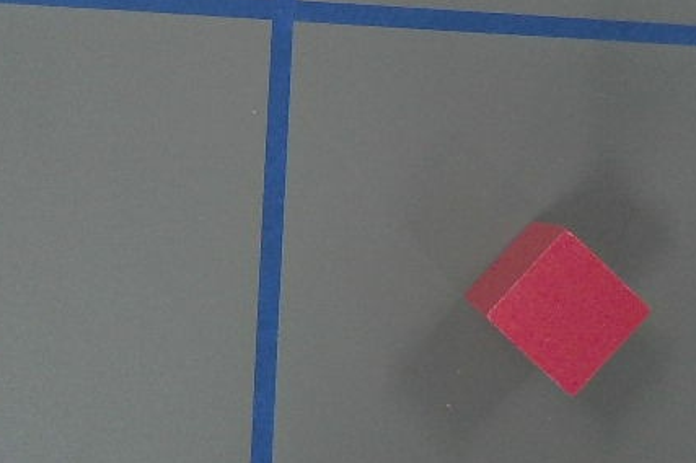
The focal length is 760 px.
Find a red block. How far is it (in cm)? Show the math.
Pixel: (548, 292)
Edge pixels: (503, 252), (612, 352)
Apparent size = √((612 − 503)² + (352 − 252)²) = 148 px
Actual size ≈ 6.5 cm
Depth = focal length × actual size ÷ apparent size = 760 × 6.5 ÷ 148 = 33.4 cm
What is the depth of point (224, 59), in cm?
35.0
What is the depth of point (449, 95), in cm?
35.8
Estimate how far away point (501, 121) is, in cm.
36.0
